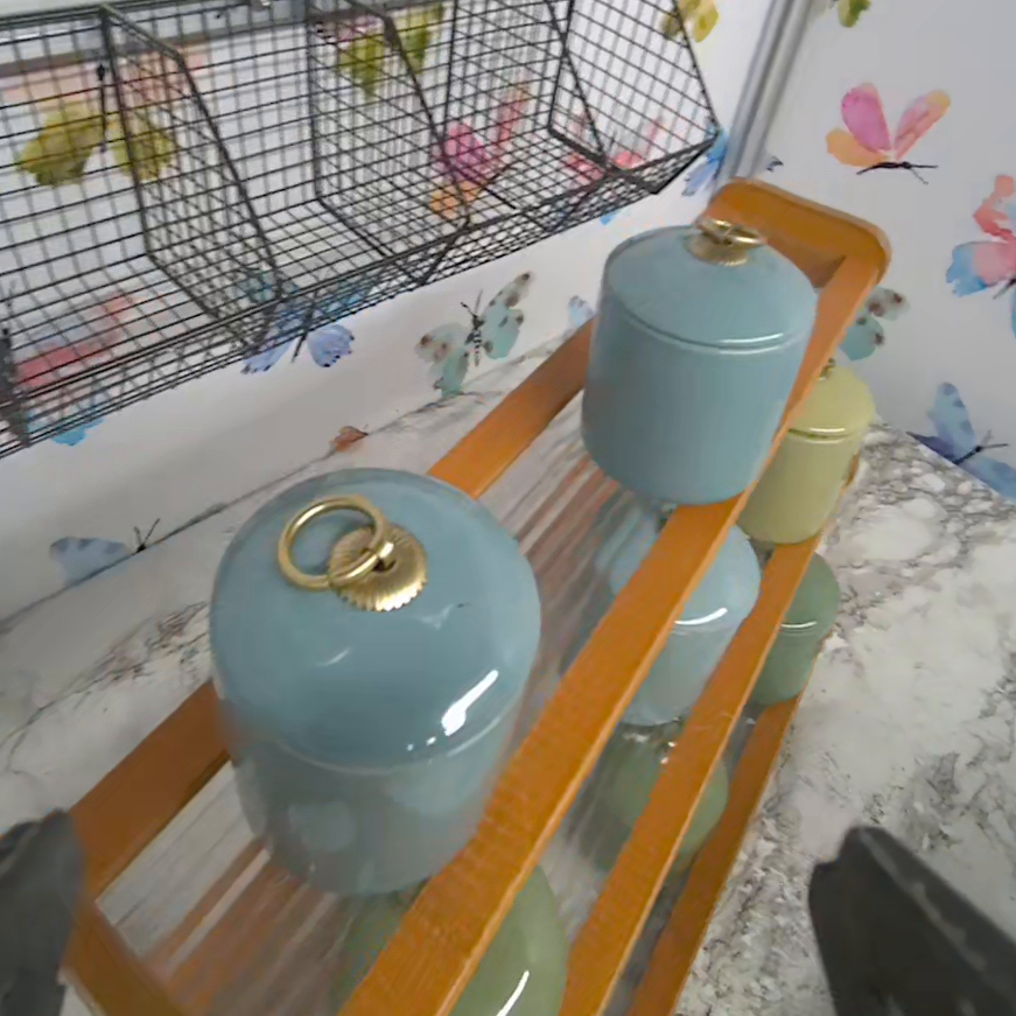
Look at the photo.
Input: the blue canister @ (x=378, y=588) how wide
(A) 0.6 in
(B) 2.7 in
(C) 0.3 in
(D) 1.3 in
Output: (B) 2.7 in
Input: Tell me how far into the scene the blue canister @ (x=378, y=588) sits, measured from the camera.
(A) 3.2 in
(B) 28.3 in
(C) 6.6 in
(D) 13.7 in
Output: (C) 6.6 in
